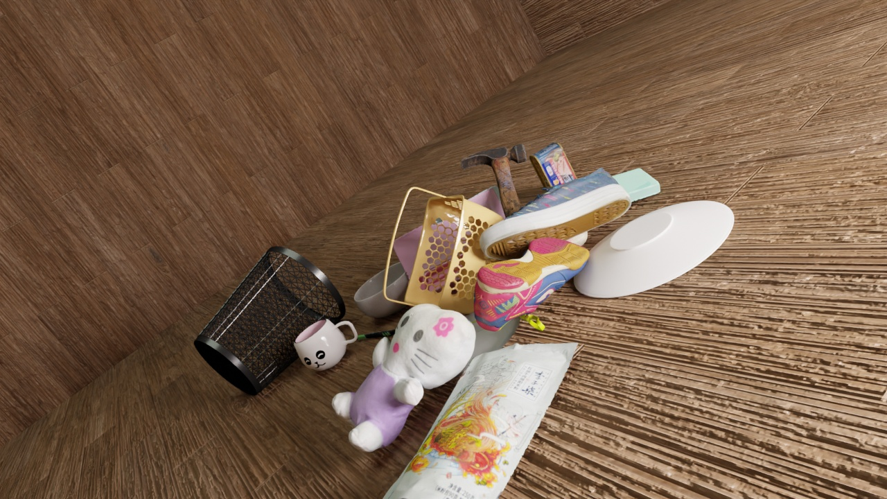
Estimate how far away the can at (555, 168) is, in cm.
131.0
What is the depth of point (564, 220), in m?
0.93
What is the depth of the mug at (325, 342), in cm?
117.4
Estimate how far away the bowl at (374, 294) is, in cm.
125.1
